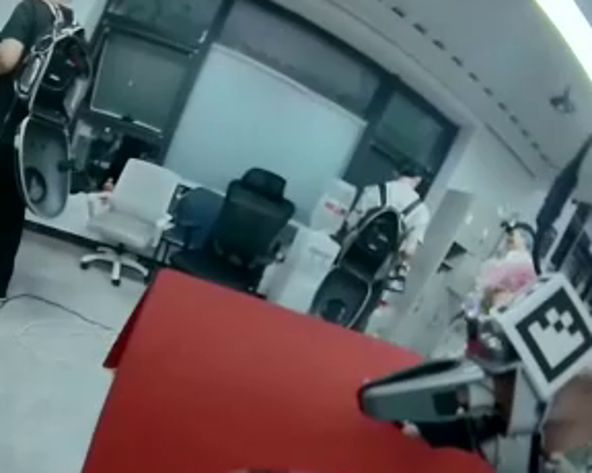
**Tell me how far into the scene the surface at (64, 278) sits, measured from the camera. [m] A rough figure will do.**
About 1.78 metres

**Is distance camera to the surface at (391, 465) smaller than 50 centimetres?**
Yes

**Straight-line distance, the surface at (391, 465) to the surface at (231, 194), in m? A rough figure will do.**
About 2.11 metres

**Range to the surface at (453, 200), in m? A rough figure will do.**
About 3.21 metres

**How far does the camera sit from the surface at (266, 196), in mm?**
About 2254 millimetres

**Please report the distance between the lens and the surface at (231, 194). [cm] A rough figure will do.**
About 228 centimetres

